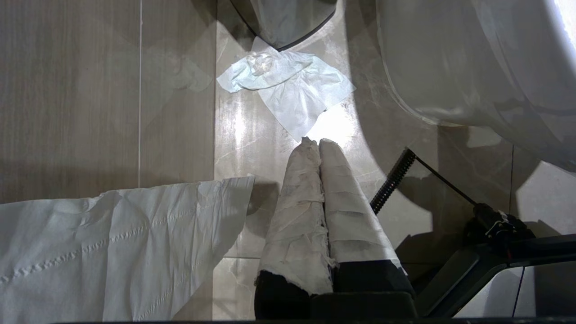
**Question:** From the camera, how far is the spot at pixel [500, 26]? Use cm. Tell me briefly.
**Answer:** In camera coordinates, the spot at pixel [500, 26] has a depth of 23.6 cm.

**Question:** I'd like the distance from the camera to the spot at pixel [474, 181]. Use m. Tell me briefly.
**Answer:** In this image, the depth of the spot at pixel [474, 181] is roughly 0.619 m.

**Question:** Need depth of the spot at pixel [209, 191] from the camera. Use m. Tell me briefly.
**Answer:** The camera sees the spot at pixel [209, 191] at a depth of 0.279 m.

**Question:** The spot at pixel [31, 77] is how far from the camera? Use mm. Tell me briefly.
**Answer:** Relative to the camera, the spot at pixel [31, 77] sits at a depth of 216 mm.

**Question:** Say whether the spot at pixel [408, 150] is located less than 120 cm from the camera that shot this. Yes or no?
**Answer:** Yes.

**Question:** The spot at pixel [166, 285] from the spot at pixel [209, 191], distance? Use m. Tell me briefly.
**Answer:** distance from the spot at pixel [166, 285] to the spot at pixel [209, 191] is roughly 0.096 m

